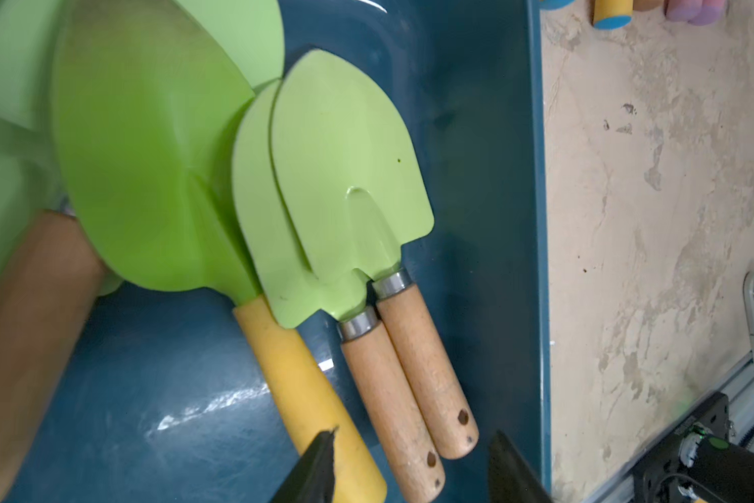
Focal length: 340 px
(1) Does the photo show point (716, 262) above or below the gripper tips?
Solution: Above.
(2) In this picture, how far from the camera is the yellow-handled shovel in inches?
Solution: Approximately 5.5 in.
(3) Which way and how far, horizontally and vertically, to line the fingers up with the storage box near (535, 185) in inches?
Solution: Right by 2.0 in and up by 1.5 in.
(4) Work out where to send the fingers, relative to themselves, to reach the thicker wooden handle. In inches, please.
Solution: Left by 4.6 in, up by 0.5 in and forward by 0.4 in.
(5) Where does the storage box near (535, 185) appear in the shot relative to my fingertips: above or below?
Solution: Above.
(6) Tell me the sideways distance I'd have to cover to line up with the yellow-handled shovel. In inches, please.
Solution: Left by 1.7 in.
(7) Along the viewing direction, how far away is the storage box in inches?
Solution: Approximately 5.6 in.
